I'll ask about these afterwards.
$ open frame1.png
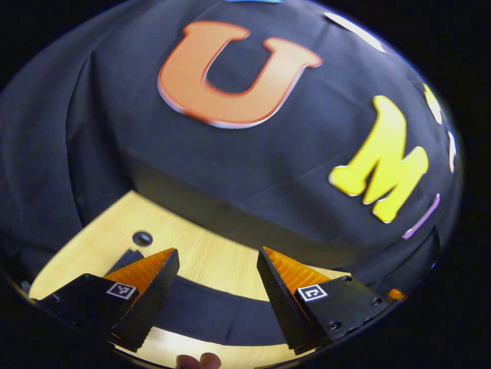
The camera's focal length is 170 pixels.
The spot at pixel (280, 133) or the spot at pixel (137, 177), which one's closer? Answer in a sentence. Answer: It looks like the spot at pixel (280, 133) is nearer.
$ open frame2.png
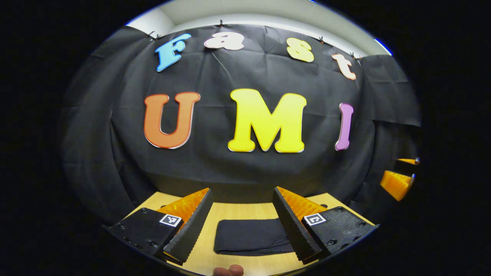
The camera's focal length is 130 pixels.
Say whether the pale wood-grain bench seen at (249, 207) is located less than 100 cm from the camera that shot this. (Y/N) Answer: Y
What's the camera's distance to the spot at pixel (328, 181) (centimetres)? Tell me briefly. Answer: Estimated at 57.5 cm.
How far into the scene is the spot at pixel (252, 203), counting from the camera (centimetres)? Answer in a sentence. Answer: Its depth is about 59.2 cm.
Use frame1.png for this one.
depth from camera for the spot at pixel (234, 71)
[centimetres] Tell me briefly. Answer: Approximately 27.7 cm.
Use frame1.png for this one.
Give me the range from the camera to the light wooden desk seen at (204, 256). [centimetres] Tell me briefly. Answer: 41.6 cm, roughly.
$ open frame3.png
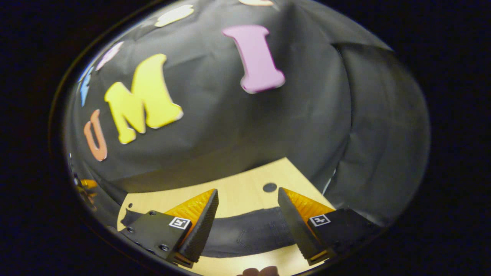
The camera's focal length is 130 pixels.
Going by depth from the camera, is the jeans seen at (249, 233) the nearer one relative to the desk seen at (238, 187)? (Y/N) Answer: Y
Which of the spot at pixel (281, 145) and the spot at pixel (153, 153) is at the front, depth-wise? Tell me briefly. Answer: the spot at pixel (153, 153)
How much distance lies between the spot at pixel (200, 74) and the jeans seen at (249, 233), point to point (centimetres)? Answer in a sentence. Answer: It's about 55.7 cm.
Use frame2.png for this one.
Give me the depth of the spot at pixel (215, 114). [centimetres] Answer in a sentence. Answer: The camera is 47.7 cm from the spot at pixel (215, 114).
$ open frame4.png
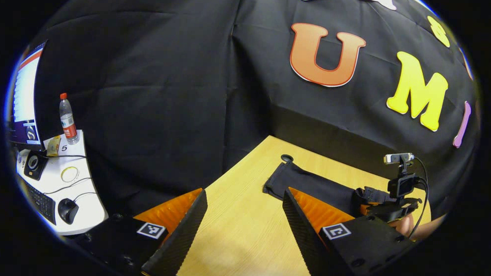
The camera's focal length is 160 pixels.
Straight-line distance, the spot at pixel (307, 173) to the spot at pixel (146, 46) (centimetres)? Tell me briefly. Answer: Estimated: 82.8 cm.
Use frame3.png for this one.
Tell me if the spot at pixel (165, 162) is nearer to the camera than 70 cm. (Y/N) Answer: Y
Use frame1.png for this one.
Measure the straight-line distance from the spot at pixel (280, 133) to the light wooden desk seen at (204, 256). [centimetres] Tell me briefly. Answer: Around 41.2 cm, point to point.
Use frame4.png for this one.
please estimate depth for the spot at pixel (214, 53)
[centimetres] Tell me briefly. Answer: 60.3 cm or so.
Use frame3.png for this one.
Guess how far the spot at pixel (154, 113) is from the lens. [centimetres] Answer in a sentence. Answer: That's 32.1 cm.
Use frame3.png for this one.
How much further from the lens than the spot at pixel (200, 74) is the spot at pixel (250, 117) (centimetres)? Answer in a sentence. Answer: I'd say 10.3 cm.
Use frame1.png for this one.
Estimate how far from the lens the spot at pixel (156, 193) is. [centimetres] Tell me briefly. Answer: Approximately 44.9 cm.
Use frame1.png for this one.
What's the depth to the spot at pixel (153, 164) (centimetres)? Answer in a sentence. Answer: It's roughly 37.7 cm from the lens.
